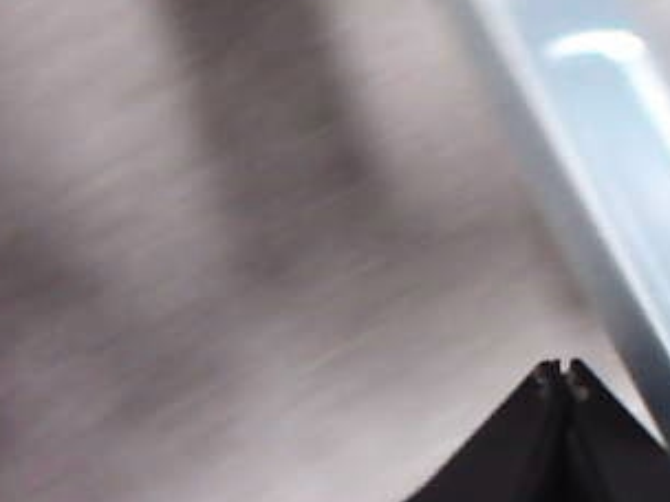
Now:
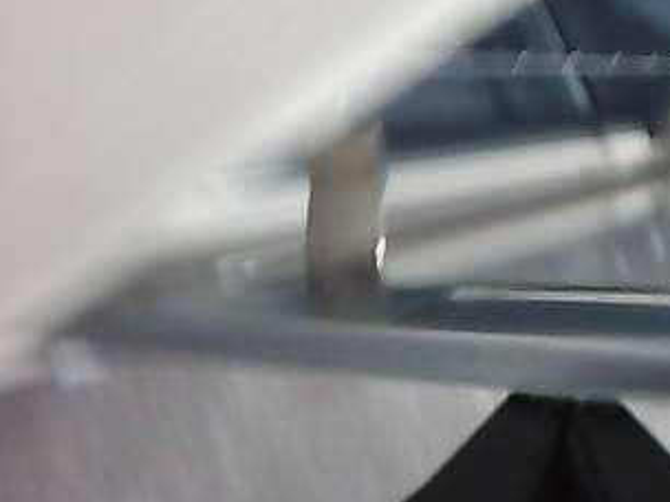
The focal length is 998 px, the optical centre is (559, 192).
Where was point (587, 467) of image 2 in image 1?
on the gripper
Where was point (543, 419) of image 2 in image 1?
on the gripper
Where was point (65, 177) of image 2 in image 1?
out of view
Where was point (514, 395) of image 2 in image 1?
on the gripper
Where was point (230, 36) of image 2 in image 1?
out of view
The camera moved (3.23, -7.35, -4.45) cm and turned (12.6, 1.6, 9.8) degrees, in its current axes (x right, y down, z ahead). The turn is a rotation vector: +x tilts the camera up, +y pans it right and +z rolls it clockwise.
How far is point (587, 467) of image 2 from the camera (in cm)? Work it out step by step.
Same point in image 1: it moves with the camera, so can't triangulate
Depth ≈ 10.0 cm
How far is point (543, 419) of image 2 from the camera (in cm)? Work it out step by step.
Same point in image 1: it moves with the camera, so can't triangulate
Depth ≈ 11.0 cm
